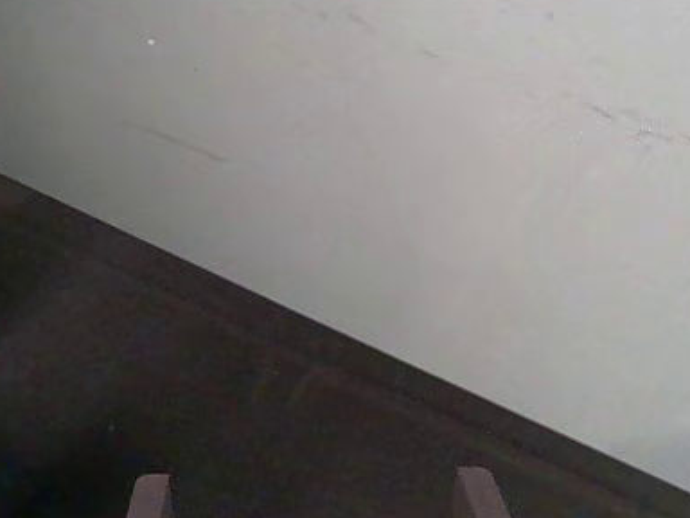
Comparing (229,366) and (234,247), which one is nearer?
(229,366)

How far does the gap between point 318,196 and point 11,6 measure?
1.286 feet

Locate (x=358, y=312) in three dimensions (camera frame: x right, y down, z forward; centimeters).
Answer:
(1.3, 5.7, 77.4)

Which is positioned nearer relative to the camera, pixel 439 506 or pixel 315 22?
pixel 439 506

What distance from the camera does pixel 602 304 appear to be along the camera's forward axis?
71.5 centimetres

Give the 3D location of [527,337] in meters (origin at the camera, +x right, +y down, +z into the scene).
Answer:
(0.182, 0.078, 0.744)

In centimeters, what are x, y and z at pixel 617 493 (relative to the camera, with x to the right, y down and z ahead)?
(14.1, 12.3, 39.2)

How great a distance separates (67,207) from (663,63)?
500 mm

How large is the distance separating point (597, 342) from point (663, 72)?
0.26 meters

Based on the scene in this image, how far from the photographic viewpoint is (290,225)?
0.75 meters

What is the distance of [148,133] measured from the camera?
2.439 ft

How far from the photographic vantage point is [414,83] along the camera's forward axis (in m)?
0.67

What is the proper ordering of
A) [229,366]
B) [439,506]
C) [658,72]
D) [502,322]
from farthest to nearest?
[502,322], [658,72], [229,366], [439,506]

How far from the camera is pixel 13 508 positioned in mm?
247

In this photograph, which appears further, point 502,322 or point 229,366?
point 502,322

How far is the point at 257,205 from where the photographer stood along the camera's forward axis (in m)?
0.75

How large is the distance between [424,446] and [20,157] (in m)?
0.63

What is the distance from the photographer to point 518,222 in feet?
2.30

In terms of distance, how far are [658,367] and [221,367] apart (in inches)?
20.43

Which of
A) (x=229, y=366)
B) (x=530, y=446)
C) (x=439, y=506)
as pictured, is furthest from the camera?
(x=530, y=446)

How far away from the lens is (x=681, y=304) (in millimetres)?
699

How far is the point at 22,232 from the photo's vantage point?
15.67 inches

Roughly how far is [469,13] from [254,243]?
1.048ft
